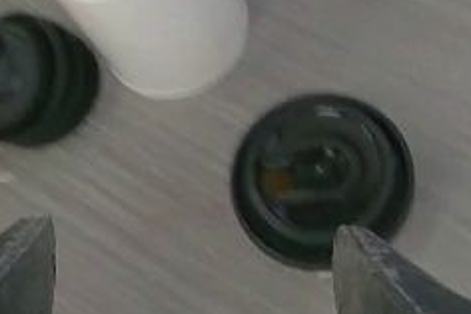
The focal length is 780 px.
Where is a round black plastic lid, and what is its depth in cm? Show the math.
Location: (324, 165)
Opposite edges: (238, 217), (402, 138)
Span in pixels = √((402 − 238)² + (217 − 138)²) = 182 px
Actual span ≈ 8.7 cm
Depth = focal length × actual span ÷ span in pixels = 780 × 8.7 ÷ 182 = 37.3 cm
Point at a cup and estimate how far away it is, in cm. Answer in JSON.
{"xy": [164, 15], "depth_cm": 44.1}
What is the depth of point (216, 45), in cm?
50.2
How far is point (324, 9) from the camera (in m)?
0.531
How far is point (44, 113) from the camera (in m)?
0.510
